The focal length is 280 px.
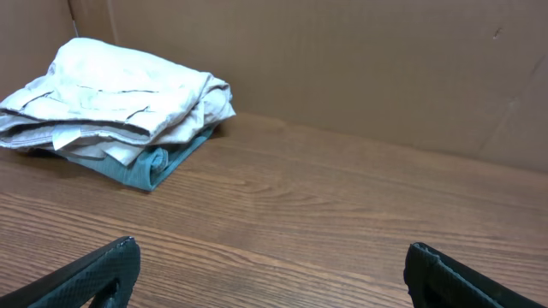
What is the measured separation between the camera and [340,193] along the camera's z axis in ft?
1.371

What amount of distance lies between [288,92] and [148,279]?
0.438 meters

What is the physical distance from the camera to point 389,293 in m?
0.283

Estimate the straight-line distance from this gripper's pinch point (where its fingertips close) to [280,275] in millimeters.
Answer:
206

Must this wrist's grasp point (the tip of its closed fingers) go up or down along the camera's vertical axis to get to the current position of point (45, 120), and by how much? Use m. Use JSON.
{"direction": "up", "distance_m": 0.075}

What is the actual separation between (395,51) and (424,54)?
5.2 centimetres

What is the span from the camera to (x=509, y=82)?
51.4 cm

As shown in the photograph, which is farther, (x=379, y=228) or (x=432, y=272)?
(x=379, y=228)

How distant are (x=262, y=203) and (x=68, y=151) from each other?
0.248 metres

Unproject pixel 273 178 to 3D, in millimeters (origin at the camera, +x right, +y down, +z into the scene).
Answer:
(-3, 36, 426)

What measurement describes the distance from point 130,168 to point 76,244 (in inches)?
3.88

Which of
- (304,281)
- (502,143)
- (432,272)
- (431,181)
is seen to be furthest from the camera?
(502,143)

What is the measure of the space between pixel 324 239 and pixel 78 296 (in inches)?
11.58

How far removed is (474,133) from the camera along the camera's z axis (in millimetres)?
577

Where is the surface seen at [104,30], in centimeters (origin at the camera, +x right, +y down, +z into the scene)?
(-35.7, -26.1, 57.6)

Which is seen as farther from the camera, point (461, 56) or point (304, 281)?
point (461, 56)

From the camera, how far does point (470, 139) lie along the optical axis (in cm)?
58.4

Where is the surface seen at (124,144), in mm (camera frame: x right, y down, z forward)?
(-176, -13, 322)

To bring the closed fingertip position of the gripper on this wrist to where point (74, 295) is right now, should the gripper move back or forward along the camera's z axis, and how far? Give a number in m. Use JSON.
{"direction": "back", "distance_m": 0.030}

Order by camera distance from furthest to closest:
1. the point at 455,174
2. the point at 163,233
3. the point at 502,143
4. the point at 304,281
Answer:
the point at 502,143 > the point at 455,174 > the point at 163,233 > the point at 304,281

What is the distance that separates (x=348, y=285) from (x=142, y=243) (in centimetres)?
21.8

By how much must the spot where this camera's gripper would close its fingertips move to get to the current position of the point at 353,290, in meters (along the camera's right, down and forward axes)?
(0.079, 0.103, 0.184)

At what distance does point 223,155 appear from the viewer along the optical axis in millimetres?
460

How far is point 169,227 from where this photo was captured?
0.312m

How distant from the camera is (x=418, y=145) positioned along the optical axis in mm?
609

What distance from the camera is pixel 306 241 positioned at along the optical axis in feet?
1.071

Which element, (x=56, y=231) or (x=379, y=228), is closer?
(x=56, y=231)
